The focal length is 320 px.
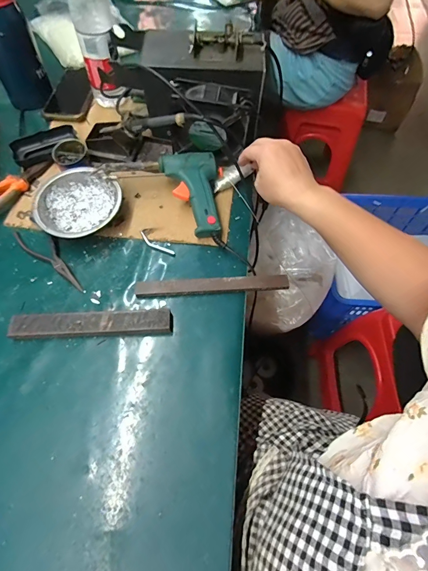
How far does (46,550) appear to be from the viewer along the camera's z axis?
33.0cm

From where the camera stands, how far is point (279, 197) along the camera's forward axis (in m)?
0.42

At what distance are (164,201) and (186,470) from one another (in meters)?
0.39

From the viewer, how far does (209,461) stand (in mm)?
366

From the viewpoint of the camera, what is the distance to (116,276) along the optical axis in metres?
0.47

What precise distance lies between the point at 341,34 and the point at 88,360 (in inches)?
40.50

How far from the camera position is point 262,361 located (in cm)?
105.4

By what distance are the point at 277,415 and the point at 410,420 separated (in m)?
0.28

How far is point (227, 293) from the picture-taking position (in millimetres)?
450

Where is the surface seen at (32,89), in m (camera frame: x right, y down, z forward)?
(-0.337, -0.364, 0.597)

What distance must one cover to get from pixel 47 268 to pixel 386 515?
47.9cm

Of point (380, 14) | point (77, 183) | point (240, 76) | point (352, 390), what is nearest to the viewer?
point (240, 76)

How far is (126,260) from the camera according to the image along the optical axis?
485mm

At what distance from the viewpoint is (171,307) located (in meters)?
0.45

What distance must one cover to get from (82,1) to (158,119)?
21.7 cm

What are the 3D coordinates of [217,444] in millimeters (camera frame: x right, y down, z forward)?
(4, 184, 373)

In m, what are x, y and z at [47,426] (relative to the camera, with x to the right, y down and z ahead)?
(-0.196, 0.166, 0.379)

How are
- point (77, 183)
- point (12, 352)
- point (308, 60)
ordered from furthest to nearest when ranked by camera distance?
point (308, 60), point (77, 183), point (12, 352)

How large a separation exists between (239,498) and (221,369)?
155 millimetres

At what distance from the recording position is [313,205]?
1.322 ft

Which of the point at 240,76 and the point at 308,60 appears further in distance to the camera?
the point at 308,60

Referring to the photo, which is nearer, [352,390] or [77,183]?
[77,183]

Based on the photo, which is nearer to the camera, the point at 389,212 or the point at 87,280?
the point at 87,280
